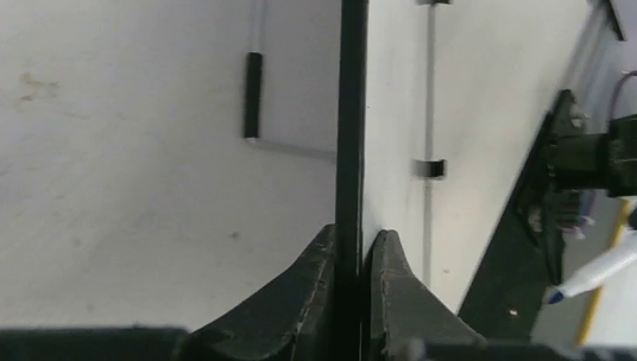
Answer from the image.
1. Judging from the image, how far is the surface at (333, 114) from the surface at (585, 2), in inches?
19.5 in
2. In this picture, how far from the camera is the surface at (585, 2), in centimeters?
65.8 cm
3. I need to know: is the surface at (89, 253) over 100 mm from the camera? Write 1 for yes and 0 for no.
1
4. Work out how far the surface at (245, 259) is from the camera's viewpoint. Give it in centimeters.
32.0 cm
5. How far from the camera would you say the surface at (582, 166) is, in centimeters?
52.5 cm
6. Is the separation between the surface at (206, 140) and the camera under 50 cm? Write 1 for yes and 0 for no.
1
